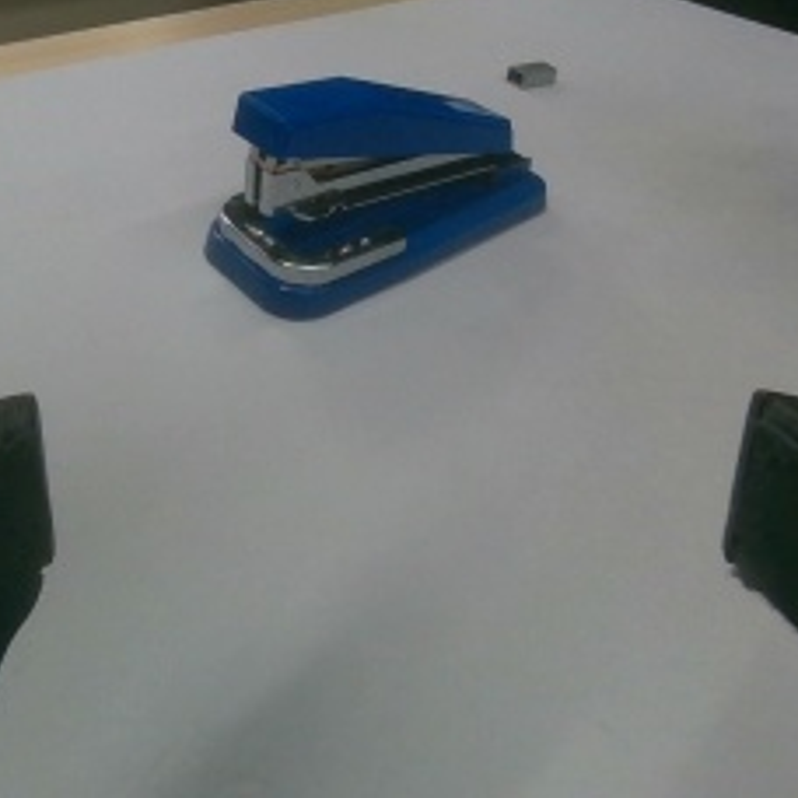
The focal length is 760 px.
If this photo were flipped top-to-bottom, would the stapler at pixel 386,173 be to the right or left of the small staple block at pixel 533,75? left
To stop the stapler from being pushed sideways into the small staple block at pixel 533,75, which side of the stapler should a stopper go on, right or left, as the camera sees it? right
